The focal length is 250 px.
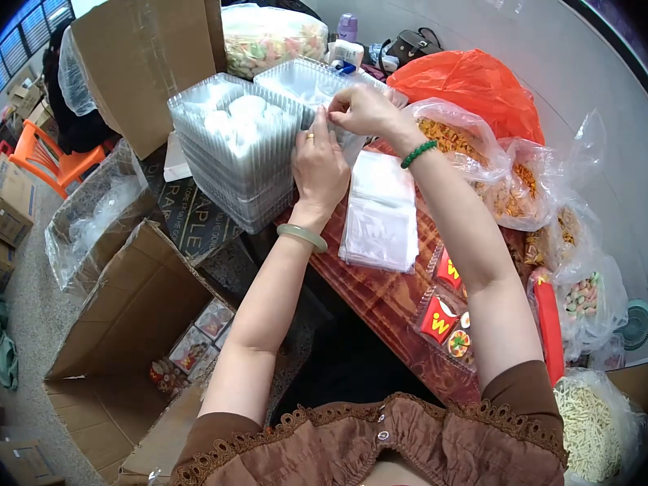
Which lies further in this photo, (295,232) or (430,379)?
(430,379)

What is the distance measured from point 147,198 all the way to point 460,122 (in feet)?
3.337

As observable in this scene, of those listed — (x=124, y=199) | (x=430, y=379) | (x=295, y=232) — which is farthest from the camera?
(x=124, y=199)

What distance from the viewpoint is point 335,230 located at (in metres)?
0.510

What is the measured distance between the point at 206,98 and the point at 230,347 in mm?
369

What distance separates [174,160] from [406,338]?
0.661 meters

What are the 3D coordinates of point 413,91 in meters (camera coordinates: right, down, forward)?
(0.262, -0.445, 0.595)

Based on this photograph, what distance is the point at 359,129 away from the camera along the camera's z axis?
11.29 inches

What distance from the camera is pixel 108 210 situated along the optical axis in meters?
0.840

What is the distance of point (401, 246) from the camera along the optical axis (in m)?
0.509

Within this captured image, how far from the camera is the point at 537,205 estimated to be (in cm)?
44.5

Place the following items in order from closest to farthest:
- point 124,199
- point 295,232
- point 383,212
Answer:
point 295,232, point 383,212, point 124,199

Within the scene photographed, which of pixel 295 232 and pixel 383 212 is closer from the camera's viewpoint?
pixel 295 232

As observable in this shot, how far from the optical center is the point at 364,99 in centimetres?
27.5

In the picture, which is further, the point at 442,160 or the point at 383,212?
the point at 383,212

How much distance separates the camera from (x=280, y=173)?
1.256 feet

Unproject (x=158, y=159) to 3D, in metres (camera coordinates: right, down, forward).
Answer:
(-0.449, -0.232, 0.542)

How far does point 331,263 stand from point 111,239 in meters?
0.842

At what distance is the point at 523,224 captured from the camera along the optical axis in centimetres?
46.4

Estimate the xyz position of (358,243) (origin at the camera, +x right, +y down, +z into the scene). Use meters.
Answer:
(0.071, 0.001, 0.505)

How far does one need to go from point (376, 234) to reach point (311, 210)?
0.237 metres

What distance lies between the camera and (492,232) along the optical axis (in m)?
0.224

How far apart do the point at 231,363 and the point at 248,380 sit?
30 millimetres
